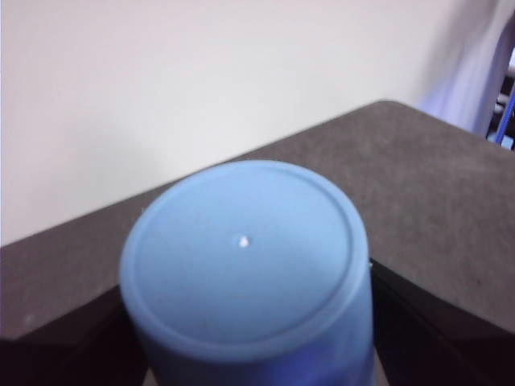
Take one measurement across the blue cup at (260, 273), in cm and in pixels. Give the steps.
Real size ≈ 5.7 cm
Edges: (120, 273), (368, 273)
Size in pixels = 368 − 120 = 248 px
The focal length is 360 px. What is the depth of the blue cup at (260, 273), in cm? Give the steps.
Depth = focal length × real size ÷ size in pixels = 360 × 5.7 ÷ 248 = 8.3 cm
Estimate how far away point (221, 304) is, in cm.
7.8
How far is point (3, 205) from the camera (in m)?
0.62
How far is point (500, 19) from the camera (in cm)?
111.9
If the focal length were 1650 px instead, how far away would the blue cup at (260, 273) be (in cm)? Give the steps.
Depth = focal length × real size ÷ size in pixels = 1650 × 5.7 ÷ 248 = 37.9 cm
